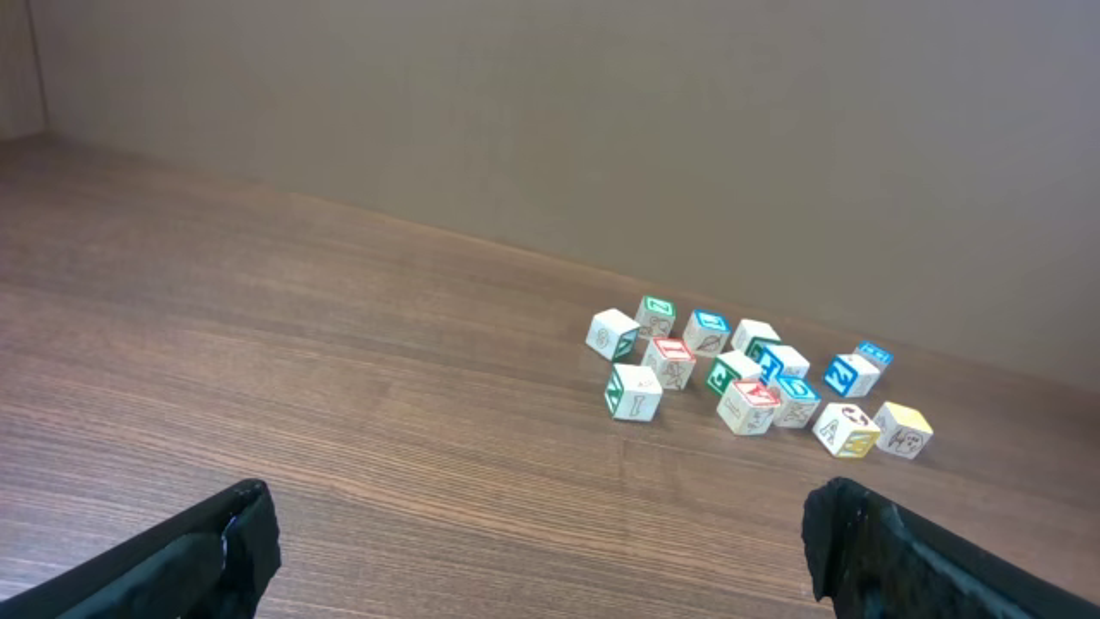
Q1. A caption banner slides in from one edge of the photo. From which edge, top or bottom, must it come to cover the cat cube seen at (846, 430) before the white wooden cube seen at (612, 332)?
A1. bottom

Q2. Reading this image like a line of Arabic text, which would you reach first, the blue-edged cube seen at (853, 375) or the white wooden cube seen at (612, 332)?
A2. the blue-edged cube

Q3. If I drag the white wooden cube seen at (612, 332) straight away from the blue-edged cube seen at (853, 375), which way does it move in the image, left or right?
A3. left

Q4. If you pan a magnifier downward starting at the photo's top edge, which of the white wooden cube seen at (612, 332) or the cat cube seen at (846, 430) does it pass over first?
A4. the white wooden cube

